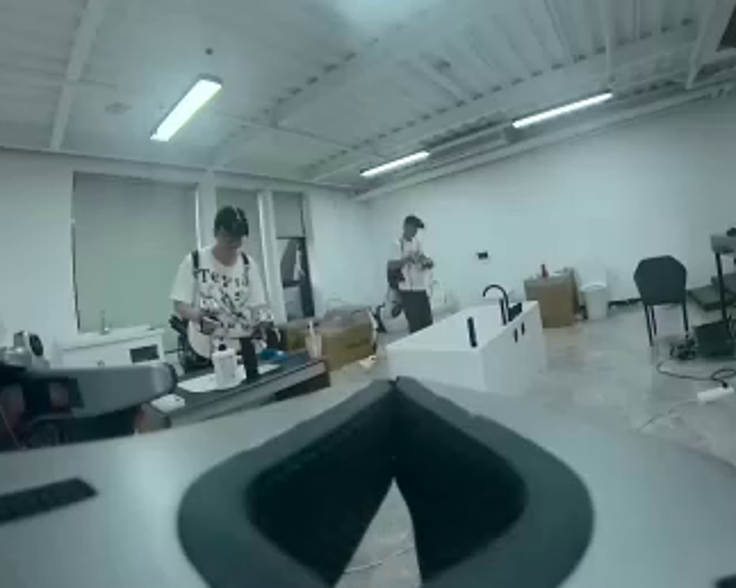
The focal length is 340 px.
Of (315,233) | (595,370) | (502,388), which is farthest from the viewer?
(315,233)

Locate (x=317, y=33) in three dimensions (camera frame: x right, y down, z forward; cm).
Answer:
(-40.2, -187.8, 204.2)

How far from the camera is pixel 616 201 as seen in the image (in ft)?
12.209

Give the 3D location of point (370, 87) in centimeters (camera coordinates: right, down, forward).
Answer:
(0.1, -198.9, 294.3)

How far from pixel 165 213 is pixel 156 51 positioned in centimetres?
221.4

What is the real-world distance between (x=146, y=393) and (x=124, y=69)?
3.073 meters

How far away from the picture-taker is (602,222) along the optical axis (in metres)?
3.898

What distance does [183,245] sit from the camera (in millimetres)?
3948

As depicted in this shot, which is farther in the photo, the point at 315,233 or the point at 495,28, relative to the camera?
the point at 315,233

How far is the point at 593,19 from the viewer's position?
1956 millimetres

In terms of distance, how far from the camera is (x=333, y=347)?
13.359 ft

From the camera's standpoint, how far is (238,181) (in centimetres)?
436.9

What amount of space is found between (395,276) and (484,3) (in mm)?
2804

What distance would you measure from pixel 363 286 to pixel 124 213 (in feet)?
11.705

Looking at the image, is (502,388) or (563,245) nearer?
(502,388)

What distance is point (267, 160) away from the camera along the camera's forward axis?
4.313 meters

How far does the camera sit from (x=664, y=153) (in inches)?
125.60

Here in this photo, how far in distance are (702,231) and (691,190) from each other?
21.00 inches

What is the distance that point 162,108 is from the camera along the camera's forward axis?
8.748 feet

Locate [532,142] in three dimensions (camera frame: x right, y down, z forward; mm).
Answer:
(2228, -1976, 4012)

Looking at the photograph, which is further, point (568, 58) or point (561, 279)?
point (561, 279)

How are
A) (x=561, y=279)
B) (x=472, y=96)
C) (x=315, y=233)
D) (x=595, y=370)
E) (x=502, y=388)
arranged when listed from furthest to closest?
(x=315, y=233), (x=561, y=279), (x=472, y=96), (x=595, y=370), (x=502, y=388)

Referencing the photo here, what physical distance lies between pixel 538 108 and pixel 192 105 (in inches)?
149.75
